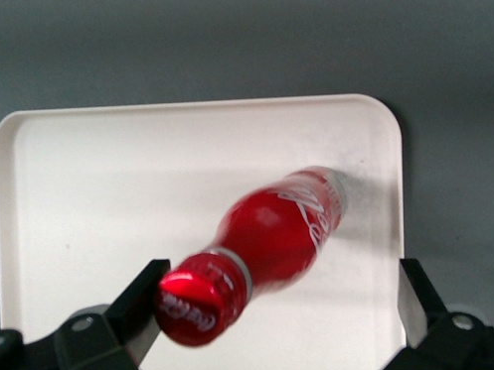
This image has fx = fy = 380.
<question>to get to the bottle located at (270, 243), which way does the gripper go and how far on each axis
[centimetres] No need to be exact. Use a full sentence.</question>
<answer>The arm brings its fingertips to the bottle located at (270, 243) by translating the gripper 0cm to the left, 1cm up and 0cm forward.</answer>
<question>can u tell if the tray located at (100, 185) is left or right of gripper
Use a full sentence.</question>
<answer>Relative to the gripper, the tray located at (100, 185) is on the left.</answer>
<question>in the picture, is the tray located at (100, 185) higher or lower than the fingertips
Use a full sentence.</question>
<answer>In the picture, the tray located at (100, 185) appears higher than the fingertips.</answer>
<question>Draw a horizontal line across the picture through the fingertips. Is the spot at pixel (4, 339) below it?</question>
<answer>Yes.</answer>
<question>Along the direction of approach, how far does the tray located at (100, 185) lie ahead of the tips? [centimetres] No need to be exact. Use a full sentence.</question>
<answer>The axial distance from the jaws to the tray located at (100, 185) is 19cm.</answer>
